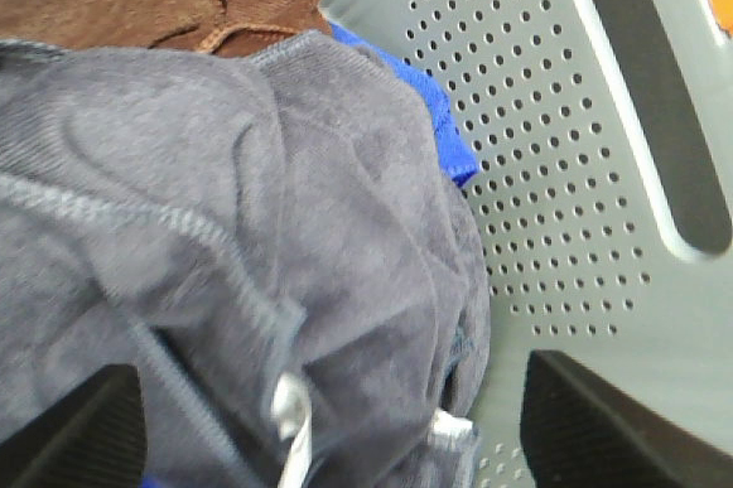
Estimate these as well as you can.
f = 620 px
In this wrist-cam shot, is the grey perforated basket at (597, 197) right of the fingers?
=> Yes
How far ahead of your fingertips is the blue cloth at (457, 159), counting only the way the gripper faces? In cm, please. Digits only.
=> 18.4
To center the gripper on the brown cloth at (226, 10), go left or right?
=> left
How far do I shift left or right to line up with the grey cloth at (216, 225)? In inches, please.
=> left by 1.2
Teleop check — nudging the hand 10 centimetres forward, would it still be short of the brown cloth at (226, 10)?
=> Yes
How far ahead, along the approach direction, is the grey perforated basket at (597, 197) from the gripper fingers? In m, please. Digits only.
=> 0.141
